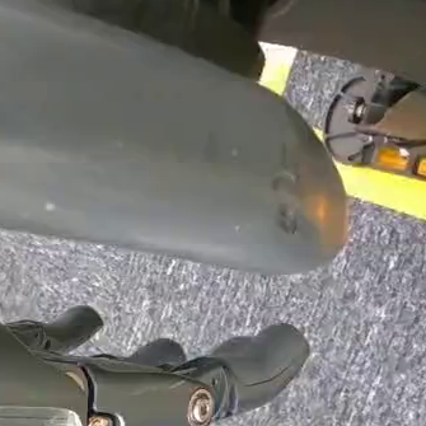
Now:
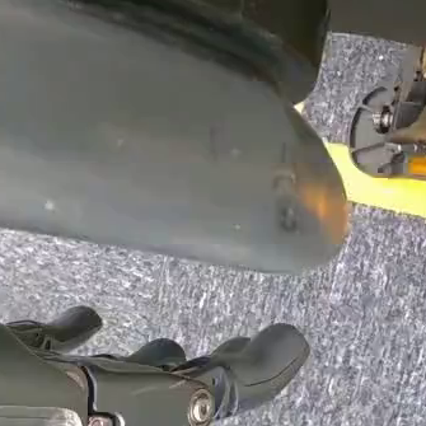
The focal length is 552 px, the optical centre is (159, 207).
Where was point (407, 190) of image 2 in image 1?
[373, 179]
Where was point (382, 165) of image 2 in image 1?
[352, 154]
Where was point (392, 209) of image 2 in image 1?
[358, 196]
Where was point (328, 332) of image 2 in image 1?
[286, 308]
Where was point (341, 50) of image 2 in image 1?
hidden
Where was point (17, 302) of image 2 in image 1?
out of view
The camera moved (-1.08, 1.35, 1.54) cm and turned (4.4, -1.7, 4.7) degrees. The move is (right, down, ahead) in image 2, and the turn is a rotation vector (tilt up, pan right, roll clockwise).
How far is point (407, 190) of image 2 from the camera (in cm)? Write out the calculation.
Match in image 1: (373, 179)
Lens distortion: small
Without the rotation = (373, 179) rotated by (-4.4, 1.7, -4.7) degrees = (390, 203)
Shift in x = 390 - 407 = -17 px
Pixels from centre = 390 - 159 = 231 px
Depth = (focal length · move right - pixels from centre · move ahead) / shift = (552 · (-1.08) - 231 · 1.54) / (-17) = (-596.16 - 355.74) / (-17) = -951.9 / (-17) = 56.0 cm
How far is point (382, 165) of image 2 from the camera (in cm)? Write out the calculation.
Match in image 1: (352, 154)
Lens distortion: small
Without the rotation = (352, 154) rotated by (-4.4, 1.7, -4.7) degrees = (366, 180)
Shift in x = 366 - 382 = -16 px
Pixels from centre = 366 - 159 = 207 px
Depth = (focal length · move right - pixels from centre · move ahead) / shift = (552 · (-1.08) - 207 · 1.54) / (-16) = (-596.16 - 318.78) / (-16) = -914.94 / (-16) = 57.2 cm
